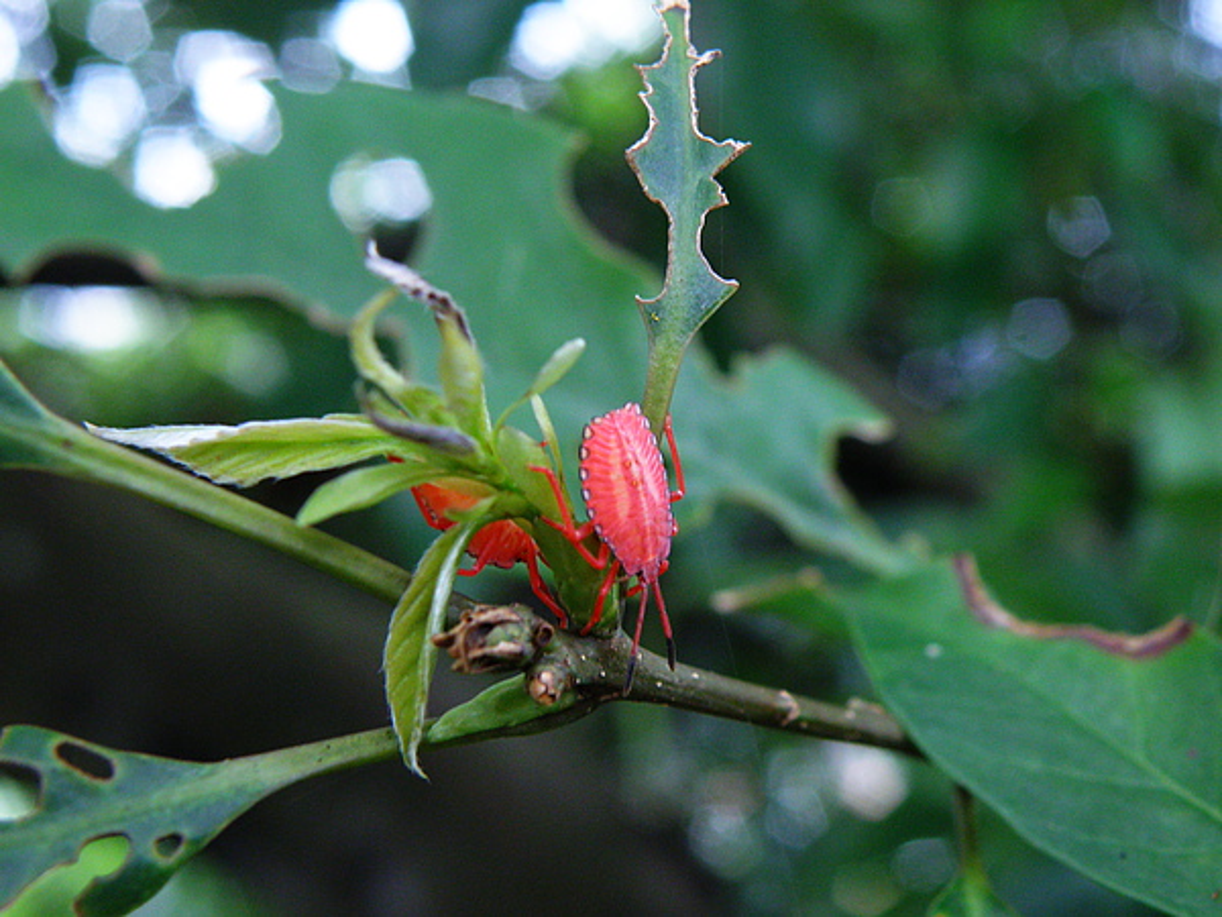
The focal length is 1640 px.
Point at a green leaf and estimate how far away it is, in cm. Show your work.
Pixel: (261, 447)
Opposite edges: (90, 430), (408, 447)
Size in pixels = √((408 − 90)² + (447 − 430)²) = 318 px
Actual size ≈ 2.5 cm
Depth = focal length × actual size ÷ size in pixels = 1640 × 2.5 ÷ 318 = 12.9 cm
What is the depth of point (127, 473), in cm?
12.8
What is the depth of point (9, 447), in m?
0.129
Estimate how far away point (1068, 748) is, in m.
0.169
